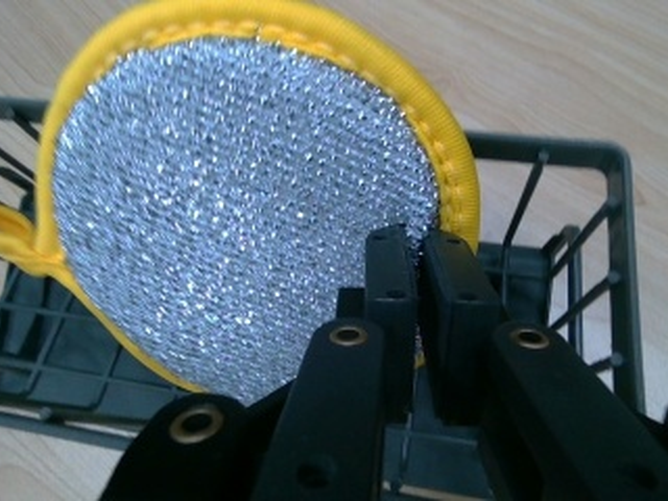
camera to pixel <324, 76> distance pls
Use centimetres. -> Its depth is about 9.0 centimetres.
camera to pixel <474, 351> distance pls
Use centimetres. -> Its depth is about 7.6 centimetres.
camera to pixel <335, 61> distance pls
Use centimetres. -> Its depth is about 8.9 centimetres.
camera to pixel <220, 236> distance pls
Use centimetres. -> Its depth is about 11.0 centimetres.
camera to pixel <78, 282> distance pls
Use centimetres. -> Its depth is about 13.0 centimetres.
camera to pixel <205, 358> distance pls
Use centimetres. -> Its depth is about 13.1 centimetres.
